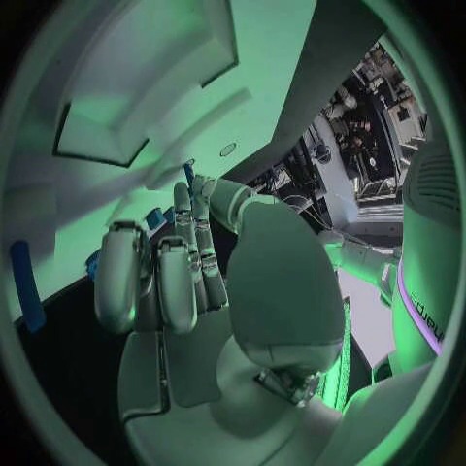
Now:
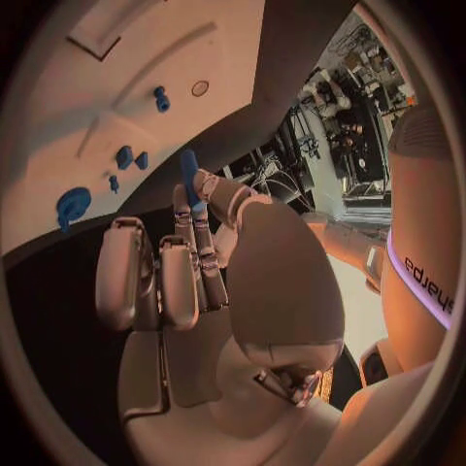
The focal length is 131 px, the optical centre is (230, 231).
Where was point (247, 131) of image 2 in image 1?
[263, 161]
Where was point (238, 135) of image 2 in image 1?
[255, 166]
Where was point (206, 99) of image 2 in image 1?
[232, 155]
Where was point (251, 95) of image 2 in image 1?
[272, 136]
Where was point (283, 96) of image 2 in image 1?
[300, 127]
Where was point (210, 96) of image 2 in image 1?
[236, 151]
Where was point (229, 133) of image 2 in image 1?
[248, 167]
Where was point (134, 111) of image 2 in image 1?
[164, 183]
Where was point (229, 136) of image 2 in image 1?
[247, 169]
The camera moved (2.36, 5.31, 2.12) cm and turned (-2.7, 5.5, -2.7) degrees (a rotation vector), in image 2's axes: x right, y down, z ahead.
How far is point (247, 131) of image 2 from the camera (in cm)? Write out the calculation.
In image 1: (263, 161)
Lens distortion: too large to triangulate
Depth by eye ≈ 33.3 cm
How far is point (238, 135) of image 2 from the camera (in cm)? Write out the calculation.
In image 1: (255, 166)
Lens distortion: too large to triangulate
Depth by eye ≈ 33.2 cm
